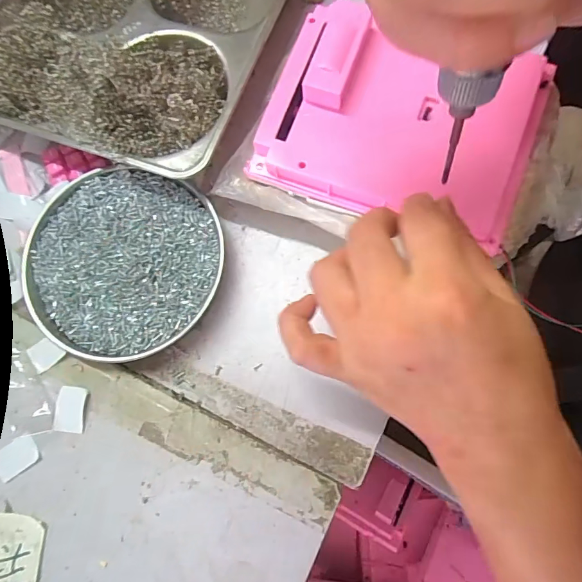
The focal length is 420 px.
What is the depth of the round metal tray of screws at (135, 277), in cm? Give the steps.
Edge pixels: (21, 264), (224, 264)
Physical size ≈ 14.0 cm
Apparent size = 224 - 21 = 203 px
Distance from the camera = focal length × physical size / apparent size = 420 × 14.0 / 203 = 29.0 cm
